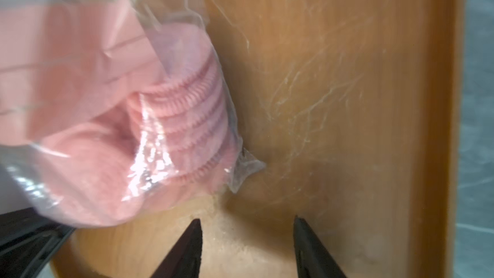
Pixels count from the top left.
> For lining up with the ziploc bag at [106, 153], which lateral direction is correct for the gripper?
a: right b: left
b
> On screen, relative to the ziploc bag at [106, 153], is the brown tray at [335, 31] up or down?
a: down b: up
b
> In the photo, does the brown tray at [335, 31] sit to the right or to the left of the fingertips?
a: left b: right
b
